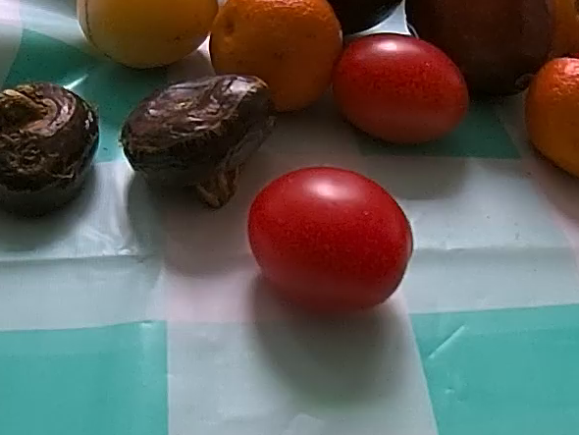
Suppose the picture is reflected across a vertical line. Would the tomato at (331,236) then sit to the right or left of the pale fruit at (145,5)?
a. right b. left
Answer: b
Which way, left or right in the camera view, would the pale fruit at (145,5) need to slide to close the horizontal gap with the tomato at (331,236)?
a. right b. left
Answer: a
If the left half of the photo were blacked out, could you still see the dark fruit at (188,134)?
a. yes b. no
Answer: b
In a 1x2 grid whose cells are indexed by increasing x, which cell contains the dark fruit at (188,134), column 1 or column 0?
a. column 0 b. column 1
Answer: a
